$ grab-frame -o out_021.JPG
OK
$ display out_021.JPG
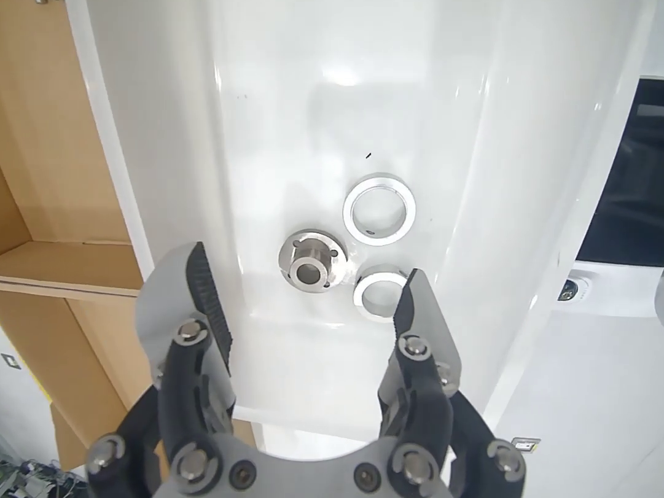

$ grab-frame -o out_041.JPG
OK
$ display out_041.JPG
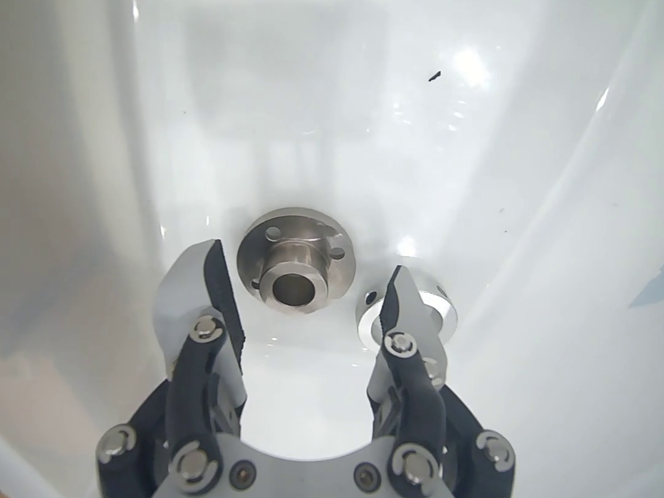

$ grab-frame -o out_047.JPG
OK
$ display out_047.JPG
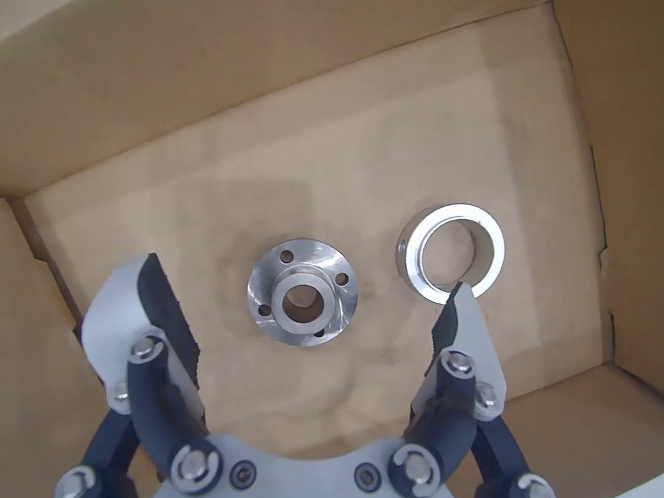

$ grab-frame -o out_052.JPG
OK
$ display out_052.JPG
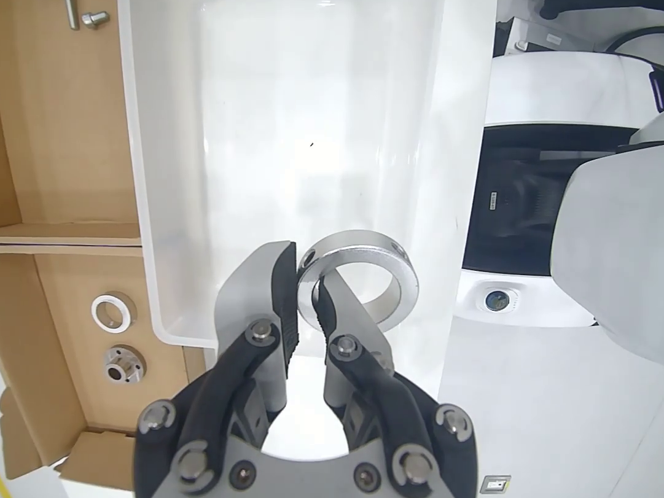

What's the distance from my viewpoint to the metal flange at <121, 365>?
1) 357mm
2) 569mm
1

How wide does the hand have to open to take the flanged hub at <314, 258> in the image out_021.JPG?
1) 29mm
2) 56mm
2

